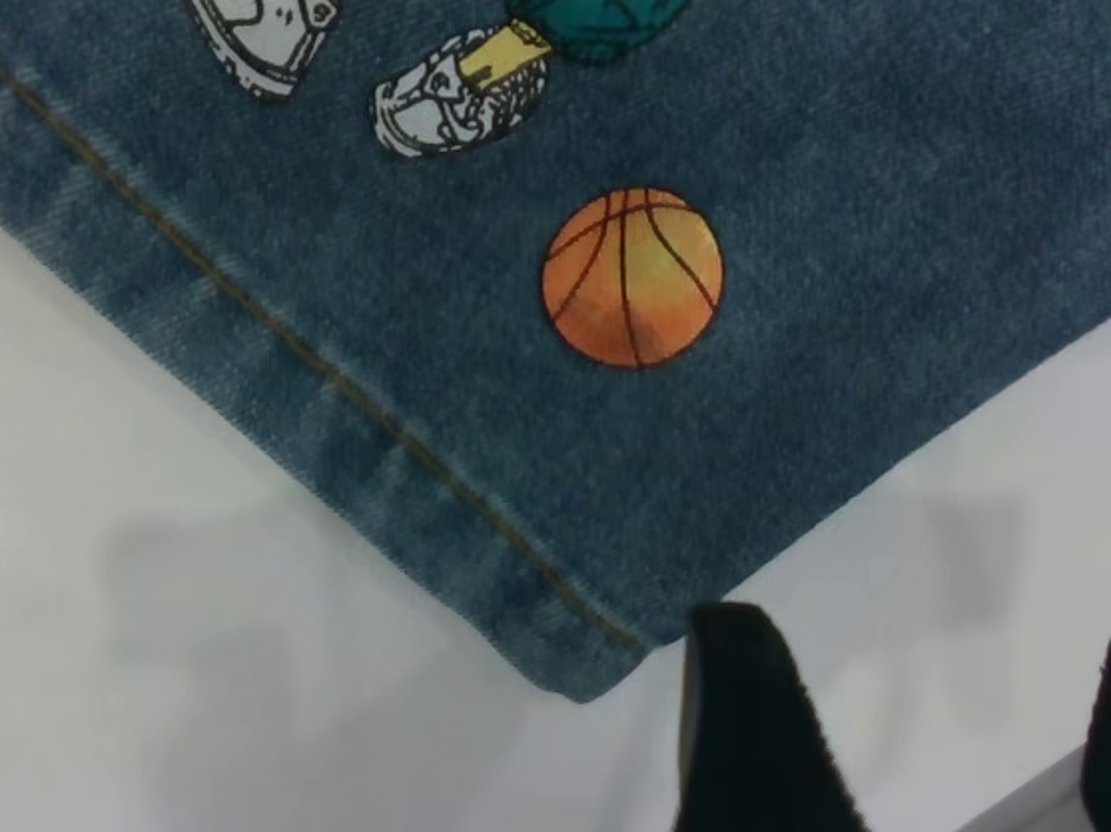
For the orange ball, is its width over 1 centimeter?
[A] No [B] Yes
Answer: [B] Yes
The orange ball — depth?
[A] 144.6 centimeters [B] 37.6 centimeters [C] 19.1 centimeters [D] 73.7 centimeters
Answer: [C] 19.1 centimeters
